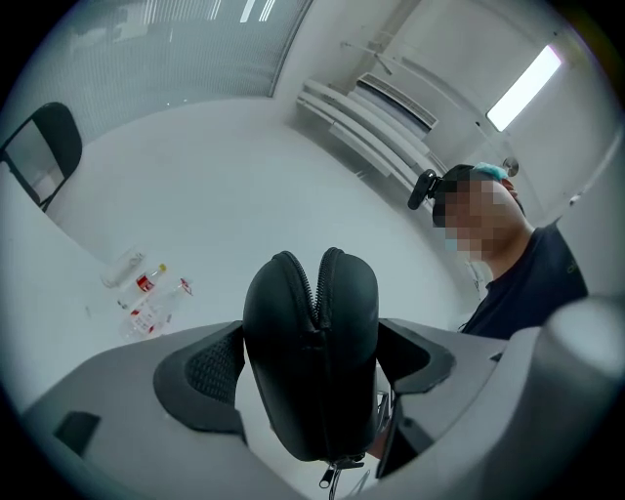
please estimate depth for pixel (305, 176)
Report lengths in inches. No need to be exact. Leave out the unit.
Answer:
42
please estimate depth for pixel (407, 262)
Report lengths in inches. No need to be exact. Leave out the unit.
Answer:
43
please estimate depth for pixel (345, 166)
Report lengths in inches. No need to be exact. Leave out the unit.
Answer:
58
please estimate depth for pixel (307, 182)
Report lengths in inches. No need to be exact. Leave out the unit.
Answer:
41
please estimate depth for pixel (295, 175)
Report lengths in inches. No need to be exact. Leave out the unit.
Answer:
41
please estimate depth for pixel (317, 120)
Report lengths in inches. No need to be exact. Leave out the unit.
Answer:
69
